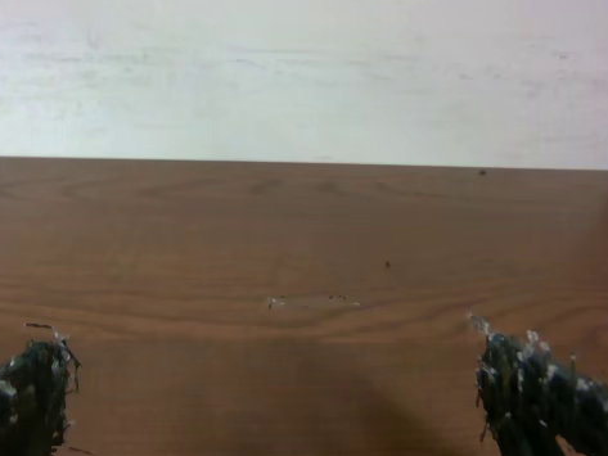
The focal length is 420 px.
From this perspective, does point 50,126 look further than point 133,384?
Yes

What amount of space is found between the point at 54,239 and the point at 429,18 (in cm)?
51.8

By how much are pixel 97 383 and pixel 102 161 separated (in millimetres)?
396

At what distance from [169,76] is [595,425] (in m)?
0.573

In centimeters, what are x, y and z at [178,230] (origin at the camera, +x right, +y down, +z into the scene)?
(-13.8, 0.3, 44.3)

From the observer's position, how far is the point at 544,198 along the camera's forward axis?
57.9 centimetres

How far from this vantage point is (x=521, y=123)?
62.6 cm

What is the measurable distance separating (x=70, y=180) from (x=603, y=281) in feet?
2.012

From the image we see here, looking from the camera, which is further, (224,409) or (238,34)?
(238,34)

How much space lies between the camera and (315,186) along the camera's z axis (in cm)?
55.9

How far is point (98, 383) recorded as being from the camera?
27.4 centimetres

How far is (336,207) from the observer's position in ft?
1.686

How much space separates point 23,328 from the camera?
0.307 meters

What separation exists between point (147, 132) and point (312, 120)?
23.7 cm

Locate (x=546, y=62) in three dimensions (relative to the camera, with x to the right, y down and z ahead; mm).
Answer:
(322, -221, 584)

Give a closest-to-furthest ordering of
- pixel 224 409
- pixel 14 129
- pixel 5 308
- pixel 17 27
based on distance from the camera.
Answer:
pixel 224 409 → pixel 5 308 → pixel 17 27 → pixel 14 129

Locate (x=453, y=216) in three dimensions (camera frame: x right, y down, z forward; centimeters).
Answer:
(17.7, -1.4, 51.8)

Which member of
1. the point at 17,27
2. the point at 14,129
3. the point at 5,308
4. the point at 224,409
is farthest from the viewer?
the point at 14,129

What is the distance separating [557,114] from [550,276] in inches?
12.20

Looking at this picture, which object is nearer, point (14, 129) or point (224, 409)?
point (224, 409)

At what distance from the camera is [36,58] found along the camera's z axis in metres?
0.511

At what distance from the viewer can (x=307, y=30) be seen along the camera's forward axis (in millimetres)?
532

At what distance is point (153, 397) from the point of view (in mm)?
270
